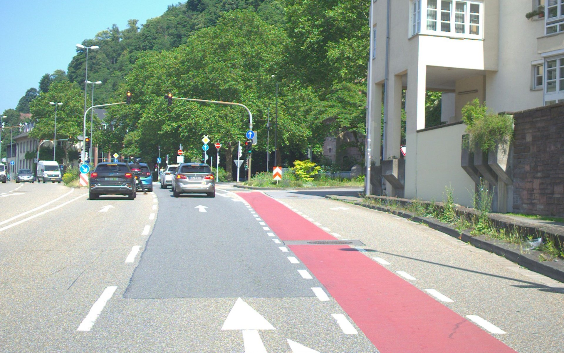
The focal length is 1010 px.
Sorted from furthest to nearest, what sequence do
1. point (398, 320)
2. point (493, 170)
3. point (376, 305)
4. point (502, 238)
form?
1. point (493, 170)
2. point (502, 238)
3. point (376, 305)
4. point (398, 320)

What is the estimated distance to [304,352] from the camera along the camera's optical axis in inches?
316

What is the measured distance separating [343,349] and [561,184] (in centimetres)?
1969

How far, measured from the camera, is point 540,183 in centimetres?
2799

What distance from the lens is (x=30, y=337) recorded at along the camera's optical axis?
850 cm

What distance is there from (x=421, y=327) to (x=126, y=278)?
5.01 metres

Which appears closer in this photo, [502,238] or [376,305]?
[376,305]

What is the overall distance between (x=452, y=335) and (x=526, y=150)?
2116 cm

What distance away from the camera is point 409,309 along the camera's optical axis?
1018 cm

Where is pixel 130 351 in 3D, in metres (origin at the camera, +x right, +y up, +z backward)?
(-1.22, -1.43, -8.17)

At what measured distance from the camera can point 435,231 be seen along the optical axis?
75.7 ft

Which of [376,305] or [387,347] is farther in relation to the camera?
[376,305]

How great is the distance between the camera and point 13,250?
17012 mm

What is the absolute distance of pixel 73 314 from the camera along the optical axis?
986 cm

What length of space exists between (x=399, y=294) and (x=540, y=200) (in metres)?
17.4

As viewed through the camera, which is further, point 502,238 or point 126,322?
point 502,238

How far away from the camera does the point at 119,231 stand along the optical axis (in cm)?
2171

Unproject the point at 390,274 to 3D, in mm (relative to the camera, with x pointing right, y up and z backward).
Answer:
(1497, -1357, -13612)

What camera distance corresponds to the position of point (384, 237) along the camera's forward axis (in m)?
20.9

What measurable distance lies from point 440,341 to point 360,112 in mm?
55714

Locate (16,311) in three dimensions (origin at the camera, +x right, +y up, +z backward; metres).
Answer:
(-2.63, -1.37, -10.05)

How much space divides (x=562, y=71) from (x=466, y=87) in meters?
8.82

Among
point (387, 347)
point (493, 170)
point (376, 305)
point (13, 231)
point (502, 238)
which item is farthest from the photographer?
point (493, 170)
